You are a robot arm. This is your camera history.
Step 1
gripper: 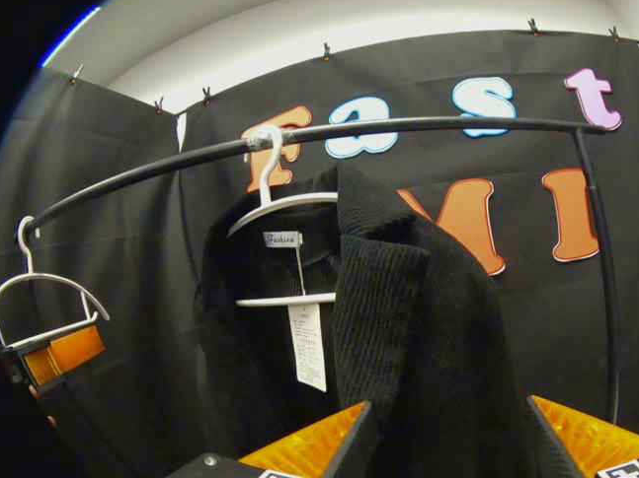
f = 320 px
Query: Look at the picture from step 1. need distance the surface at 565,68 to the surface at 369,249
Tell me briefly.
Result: ~1357 millimeters
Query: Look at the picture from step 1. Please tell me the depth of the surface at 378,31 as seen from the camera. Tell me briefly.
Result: Estimated at 1176 millimeters.
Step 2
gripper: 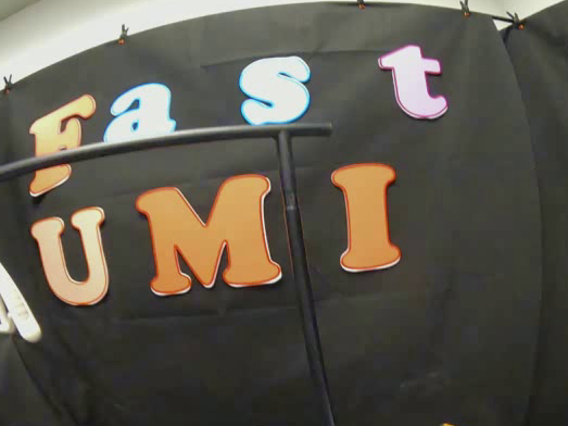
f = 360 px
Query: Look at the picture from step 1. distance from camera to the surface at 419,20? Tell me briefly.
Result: 1118 millimeters.
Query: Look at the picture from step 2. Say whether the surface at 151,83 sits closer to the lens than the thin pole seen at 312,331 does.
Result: no
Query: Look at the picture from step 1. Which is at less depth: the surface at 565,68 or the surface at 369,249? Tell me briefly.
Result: It looks like the surface at 369,249 is nearer.
